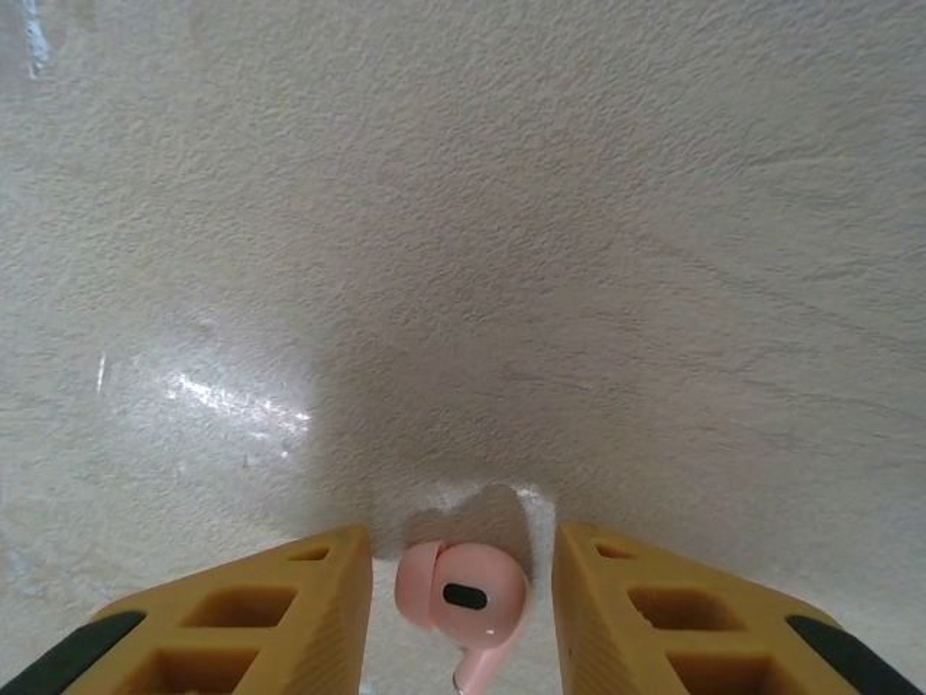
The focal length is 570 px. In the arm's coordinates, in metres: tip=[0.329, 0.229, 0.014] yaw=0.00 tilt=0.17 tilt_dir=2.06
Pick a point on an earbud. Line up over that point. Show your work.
Earbud: at (460, 591)
Going straight down, the gripper lands at: (463, 549)
Offset right in the image ≈ 0.000 m
Offset up in the image ≈ -0.004 m
Image right, in the arm's axes = (cos(yaw), sin(yaw)) = (cos(0.00), sin(0.00)) = (1.000, 0.000)
Image up, in the arm's axes = (-sin(yaw), cos(yaw)) = (0.000, 1.000)
Move = offset right × image right + offset up × image up = 0.000 × (1.000, 0.000) + (-0.004) × (0.000, 1.000) = (0.000, -0.004) m
Target = tip + move = (0.329, 0.229) + (0.000, -0.004) = (0.329, 0.225) m
Length of the move = √(0.000² + (-0.004)²) = 0.004 m
Lined up before moving (within 0.02 m)? 0.004 < 0.02, so yes
